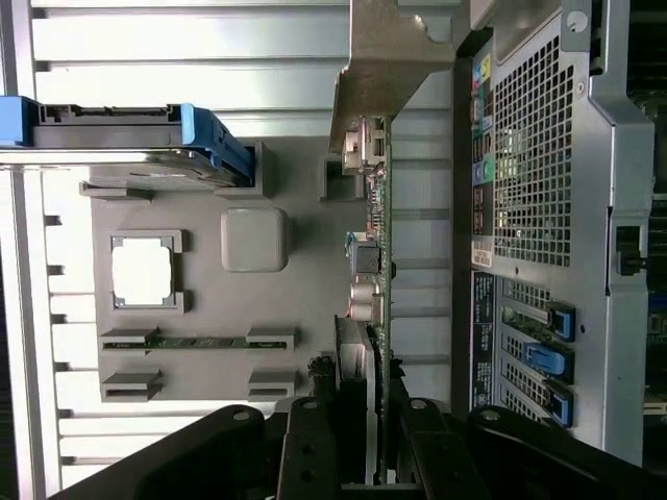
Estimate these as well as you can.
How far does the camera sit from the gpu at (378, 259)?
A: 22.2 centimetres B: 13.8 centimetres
B
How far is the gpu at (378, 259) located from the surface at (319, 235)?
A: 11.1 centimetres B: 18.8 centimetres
B
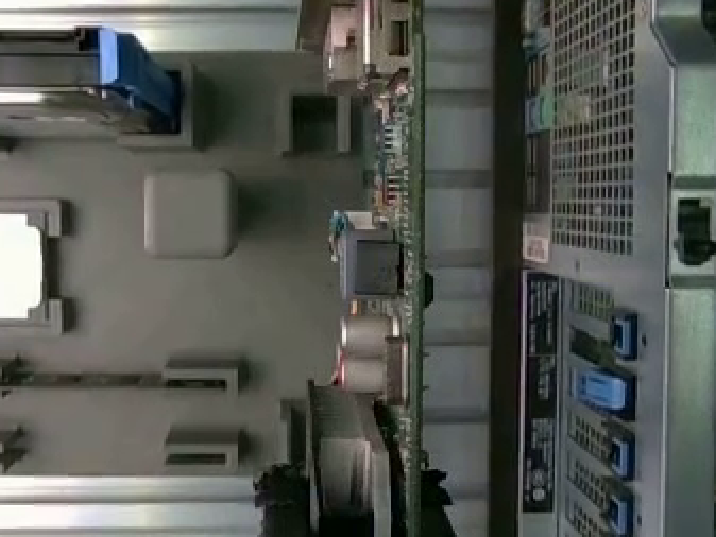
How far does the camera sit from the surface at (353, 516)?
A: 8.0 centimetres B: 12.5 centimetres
B
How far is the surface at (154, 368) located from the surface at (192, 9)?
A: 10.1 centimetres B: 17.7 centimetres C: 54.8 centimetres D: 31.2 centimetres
B
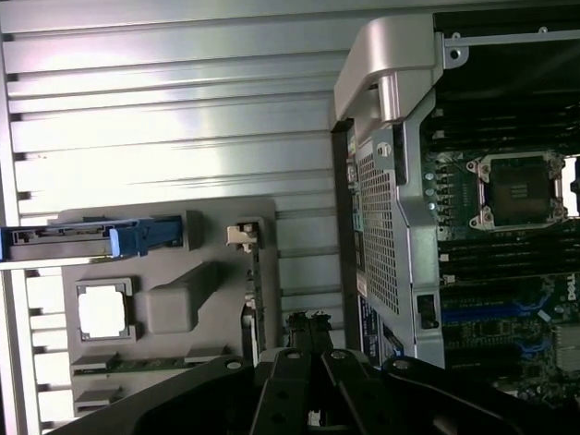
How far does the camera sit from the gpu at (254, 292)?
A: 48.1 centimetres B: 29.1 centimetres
B
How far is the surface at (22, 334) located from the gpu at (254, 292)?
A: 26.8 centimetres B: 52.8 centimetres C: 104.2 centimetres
A
